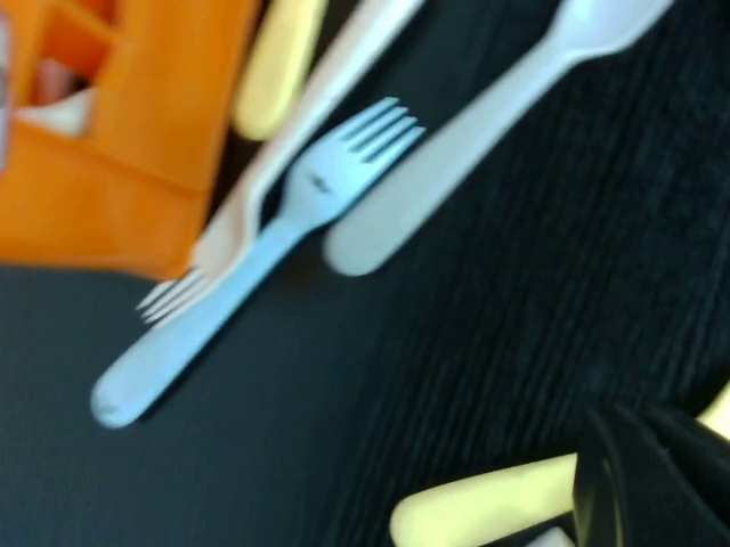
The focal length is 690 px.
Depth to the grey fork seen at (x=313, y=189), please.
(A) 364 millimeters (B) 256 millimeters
B
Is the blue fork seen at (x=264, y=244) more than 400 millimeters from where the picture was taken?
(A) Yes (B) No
B
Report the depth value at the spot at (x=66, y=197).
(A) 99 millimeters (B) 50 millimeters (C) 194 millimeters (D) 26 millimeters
C
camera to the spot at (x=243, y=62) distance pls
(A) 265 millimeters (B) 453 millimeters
A
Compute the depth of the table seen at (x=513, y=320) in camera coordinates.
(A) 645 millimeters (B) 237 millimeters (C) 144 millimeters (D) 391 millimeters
B
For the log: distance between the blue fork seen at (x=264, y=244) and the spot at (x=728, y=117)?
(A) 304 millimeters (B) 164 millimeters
B
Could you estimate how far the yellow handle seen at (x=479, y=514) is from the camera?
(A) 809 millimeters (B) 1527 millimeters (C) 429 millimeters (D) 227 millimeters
D
